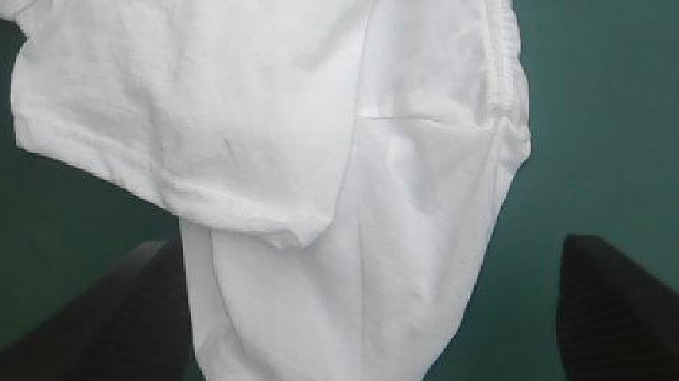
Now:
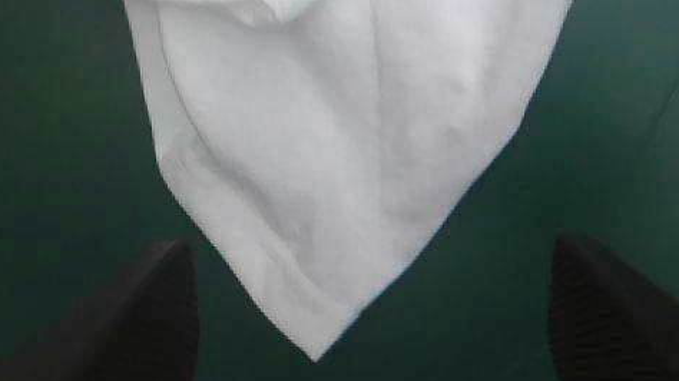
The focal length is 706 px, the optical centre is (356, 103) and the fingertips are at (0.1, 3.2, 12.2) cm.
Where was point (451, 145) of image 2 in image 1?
[413, 340]
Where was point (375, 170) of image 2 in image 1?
[358, 359]
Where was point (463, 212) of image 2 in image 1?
out of view
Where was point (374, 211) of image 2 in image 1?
out of view
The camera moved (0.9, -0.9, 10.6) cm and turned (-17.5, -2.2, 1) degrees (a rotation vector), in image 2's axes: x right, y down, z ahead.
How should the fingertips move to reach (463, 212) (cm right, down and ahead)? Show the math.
In image 1: out of view, so can't triangulate
Depth ≈ 22.4 cm
Right of the camera = (x - centre x) * depth / focal length = (463 - 356) * 22.4 / 706 = 3.4 cm
Down from the camera = (y - centre y) * depth / focal length = (212 - 103) * 22.4 / 706 = 3.5 cm
Offset = (right, down, depth) - fingertips = (3.4, 3.5, 22.4) - (0.1, 3.2, 12.2) = (3.3, 0.3, 10.2) cm
Between the fingers? no
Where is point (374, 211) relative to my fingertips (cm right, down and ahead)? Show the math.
In image 1: out of view, so can't triangulate
Depth ≈ 22.7 cm
Right of the camera = (x - centre x) * depth / focal length = (374 - 356) * 22.7 / 706 = 0.6 cm
Down from the camera = (y - centre y) * depth / focal length = (211 - 103) * 22.7 / 706 = 3.5 cm
Offset = (right, down, depth) - fingertips = (0.6, 3.5, 22.7) - (0.1, 3.2, 12.2) = (0.5, 0.3, 10.5) cm
Between the fingers? no
